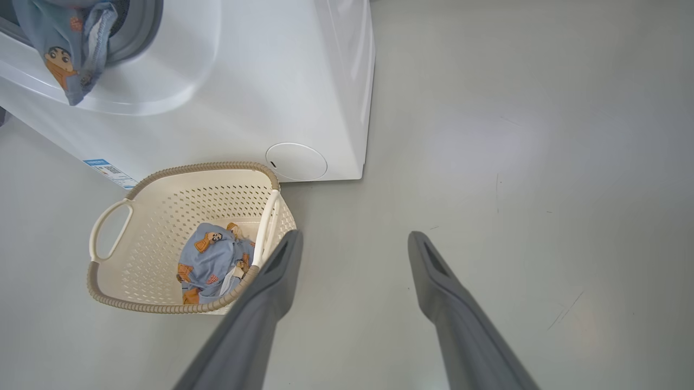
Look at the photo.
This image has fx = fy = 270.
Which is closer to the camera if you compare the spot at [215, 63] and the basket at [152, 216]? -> The spot at [215, 63].
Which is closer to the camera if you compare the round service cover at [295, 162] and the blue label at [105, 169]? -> The round service cover.
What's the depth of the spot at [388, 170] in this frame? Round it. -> Approx. 51 cm.
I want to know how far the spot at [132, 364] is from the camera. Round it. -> Approx. 43 cm.
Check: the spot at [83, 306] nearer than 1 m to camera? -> Yes.
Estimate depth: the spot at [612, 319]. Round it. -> Approx. 32 cm.
